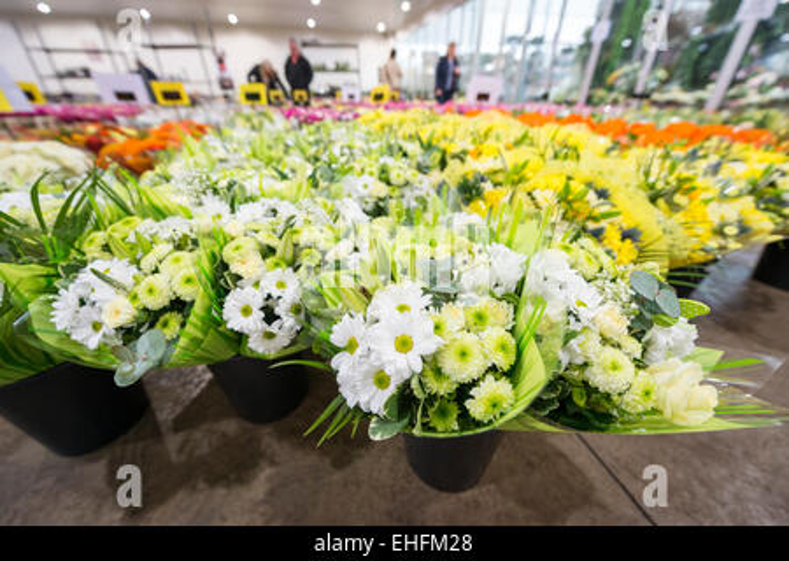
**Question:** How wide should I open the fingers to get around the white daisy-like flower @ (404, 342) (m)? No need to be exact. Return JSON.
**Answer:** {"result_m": 0.07}

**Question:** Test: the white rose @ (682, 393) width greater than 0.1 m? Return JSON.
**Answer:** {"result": false}

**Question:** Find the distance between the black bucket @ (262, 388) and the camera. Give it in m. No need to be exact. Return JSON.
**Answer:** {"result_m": 0.73}

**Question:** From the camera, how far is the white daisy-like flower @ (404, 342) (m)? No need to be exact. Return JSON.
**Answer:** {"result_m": 0.43}

